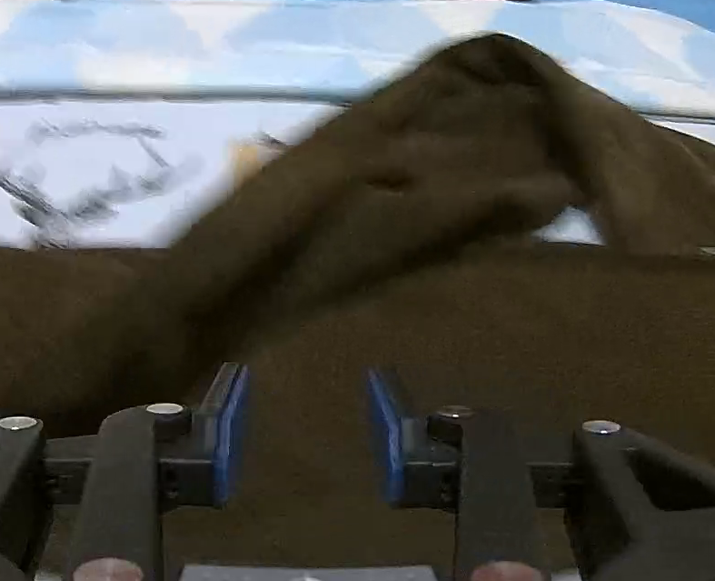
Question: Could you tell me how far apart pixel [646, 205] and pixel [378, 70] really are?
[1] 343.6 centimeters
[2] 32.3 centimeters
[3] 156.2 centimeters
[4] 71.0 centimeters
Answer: [2] 32.3 centimeters

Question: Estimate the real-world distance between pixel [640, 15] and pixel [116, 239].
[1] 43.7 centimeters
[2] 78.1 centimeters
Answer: [2] 78.1 centimeters

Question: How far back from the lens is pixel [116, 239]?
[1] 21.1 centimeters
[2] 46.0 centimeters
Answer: [2] 46.0 centimeters

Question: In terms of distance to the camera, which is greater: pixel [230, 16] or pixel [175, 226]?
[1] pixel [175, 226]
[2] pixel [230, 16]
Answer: [2] pixel [230, 16]

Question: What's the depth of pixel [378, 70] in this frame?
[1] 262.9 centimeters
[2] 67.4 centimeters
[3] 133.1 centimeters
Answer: [2] 67.4 centimeters

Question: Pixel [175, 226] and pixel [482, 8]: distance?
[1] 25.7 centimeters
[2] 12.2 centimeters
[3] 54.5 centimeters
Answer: [3] 54.5 centimeters

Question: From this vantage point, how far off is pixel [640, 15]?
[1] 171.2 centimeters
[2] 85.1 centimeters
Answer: [2] 85.1 centimeters

